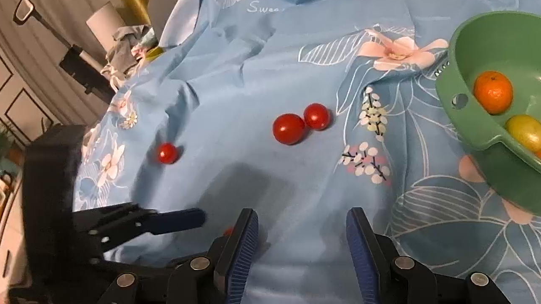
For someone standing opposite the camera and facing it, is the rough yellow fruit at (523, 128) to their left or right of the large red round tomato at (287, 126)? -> Left
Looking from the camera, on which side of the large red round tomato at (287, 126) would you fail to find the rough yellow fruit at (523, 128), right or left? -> Left
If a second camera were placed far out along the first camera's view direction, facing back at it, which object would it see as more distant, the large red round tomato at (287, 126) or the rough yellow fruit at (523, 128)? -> The rough yellow fruit
